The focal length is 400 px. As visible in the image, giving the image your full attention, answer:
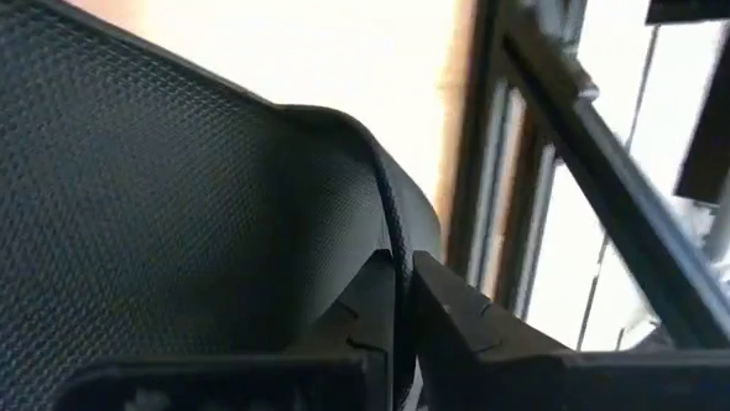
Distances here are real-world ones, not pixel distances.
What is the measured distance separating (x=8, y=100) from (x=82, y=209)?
27 mm

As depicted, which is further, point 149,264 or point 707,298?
point 707,298

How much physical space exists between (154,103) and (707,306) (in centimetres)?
18.5

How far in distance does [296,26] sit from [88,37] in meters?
0.07

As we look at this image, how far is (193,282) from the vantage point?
11.6 centimetres

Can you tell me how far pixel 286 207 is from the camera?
130mm

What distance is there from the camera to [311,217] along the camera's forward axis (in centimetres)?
13.3

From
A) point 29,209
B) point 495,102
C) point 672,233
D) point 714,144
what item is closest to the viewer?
point 29,209

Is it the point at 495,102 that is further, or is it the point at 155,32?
the point at 495,102

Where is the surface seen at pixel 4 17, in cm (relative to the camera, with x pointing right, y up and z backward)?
(-7.2, 3.7, -8.0)

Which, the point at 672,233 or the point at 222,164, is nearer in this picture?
the point at 222,164

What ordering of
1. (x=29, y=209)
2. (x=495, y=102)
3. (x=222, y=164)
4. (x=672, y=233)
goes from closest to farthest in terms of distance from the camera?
(x=29, y=209) → (x=222, y=164) → (x=672, y=233) → (x=495, y=102)

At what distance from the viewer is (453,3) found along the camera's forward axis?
177mm

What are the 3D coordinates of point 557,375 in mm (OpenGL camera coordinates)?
(17, -15, -36)

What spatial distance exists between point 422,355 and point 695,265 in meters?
0.12

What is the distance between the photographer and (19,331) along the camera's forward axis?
3.63 inches

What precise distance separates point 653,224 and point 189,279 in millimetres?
160

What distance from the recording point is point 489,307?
0.07m

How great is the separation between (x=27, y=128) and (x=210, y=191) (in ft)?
0.14

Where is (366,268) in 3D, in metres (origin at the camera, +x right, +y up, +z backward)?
(0.000, -0.014, -0.092)

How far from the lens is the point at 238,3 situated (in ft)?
0.40

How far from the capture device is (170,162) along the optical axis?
0.11 metres

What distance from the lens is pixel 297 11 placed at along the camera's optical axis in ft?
0.44
